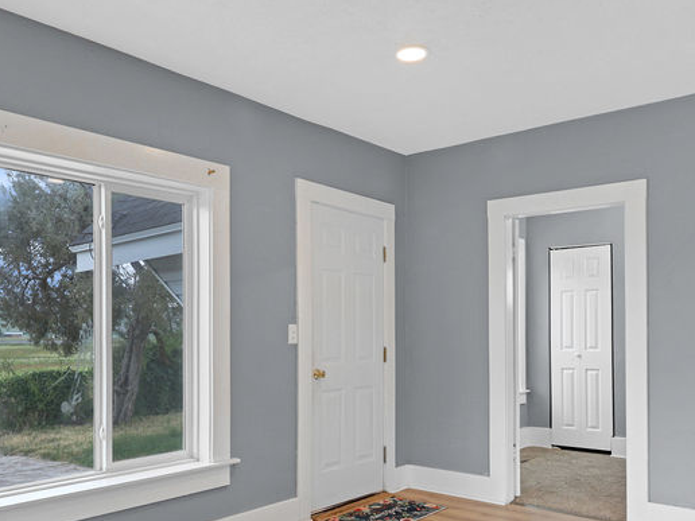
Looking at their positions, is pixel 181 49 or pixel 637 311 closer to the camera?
pixel 181 49

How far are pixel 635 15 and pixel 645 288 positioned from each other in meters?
1.68

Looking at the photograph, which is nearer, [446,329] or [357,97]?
[357,97]

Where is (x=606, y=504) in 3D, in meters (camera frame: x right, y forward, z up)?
(1.87, 4.21, -1.76)

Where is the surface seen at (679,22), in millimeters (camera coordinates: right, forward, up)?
(1512, 2937, 1063)

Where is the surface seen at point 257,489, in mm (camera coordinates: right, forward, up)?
(-546, 3581, -1402)

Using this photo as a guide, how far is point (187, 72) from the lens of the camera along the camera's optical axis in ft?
11.4

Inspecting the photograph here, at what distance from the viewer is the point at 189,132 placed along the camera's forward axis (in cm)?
350

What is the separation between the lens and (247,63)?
336 cm

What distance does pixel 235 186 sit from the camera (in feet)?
12.2

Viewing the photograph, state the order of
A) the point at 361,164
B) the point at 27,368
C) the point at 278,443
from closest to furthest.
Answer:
the point at 27,368
the point at 278,443
the point at 361,164

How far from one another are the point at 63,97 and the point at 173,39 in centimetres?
58

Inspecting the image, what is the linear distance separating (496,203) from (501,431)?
1665 millimetres

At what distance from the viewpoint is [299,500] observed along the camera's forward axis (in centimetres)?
380

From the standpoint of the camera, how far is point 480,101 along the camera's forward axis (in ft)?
12.8

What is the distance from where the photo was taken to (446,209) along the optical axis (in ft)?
15.9

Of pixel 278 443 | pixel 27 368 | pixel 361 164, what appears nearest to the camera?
pixel 27 368

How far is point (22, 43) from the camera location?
9.40ft

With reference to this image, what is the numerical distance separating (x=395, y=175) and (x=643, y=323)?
85.9 inches

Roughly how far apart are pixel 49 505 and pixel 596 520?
10.8 feet

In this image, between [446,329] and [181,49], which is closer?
[181,49]

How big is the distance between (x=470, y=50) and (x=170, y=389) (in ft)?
7.90

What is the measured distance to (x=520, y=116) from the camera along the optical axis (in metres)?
4.18
